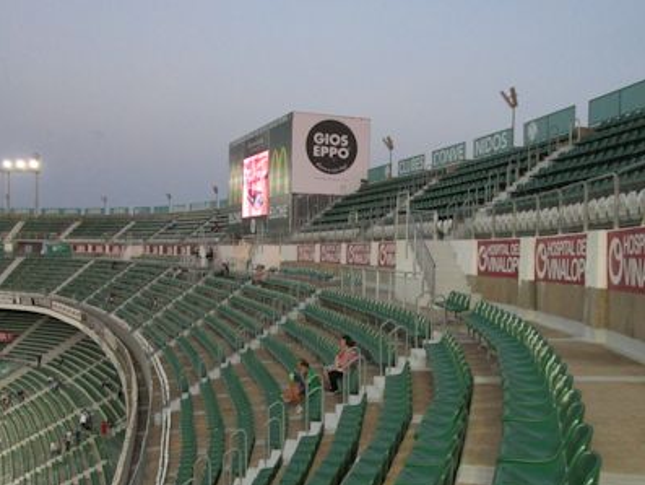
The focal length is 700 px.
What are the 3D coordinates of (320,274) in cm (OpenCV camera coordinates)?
(-4, 90, 1977)

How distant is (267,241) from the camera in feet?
102

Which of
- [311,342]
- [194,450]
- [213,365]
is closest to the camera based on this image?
[194,450]

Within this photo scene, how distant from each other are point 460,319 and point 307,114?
21.3 meters

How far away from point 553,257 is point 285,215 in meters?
21.6

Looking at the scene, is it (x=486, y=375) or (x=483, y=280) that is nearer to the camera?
(x=486, y=375)

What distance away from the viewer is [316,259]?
25513 millimetres

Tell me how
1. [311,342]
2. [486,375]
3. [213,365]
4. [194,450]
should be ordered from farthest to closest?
1. [213,365]
2. [311,342]
3. [194,450]
4. [486,375]

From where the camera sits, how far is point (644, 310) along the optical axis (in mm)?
8000

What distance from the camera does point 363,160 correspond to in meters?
34.3

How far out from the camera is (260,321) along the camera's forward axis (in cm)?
1737

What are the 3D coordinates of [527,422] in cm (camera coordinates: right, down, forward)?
(116, 102, 392)

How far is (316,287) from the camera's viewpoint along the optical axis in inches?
708

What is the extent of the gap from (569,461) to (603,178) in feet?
24.2

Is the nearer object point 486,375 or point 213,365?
point 486,375

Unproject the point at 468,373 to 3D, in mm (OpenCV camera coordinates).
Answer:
(1462, 1307, 6921)

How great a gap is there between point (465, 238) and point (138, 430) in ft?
26.6

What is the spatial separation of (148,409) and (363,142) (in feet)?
71.5

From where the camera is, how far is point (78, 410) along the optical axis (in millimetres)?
22195

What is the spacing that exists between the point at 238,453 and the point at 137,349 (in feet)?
42.4

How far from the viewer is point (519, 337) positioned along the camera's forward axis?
23.5 ft

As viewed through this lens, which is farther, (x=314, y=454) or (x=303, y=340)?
(x=303, y=340)

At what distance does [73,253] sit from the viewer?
1834 inches
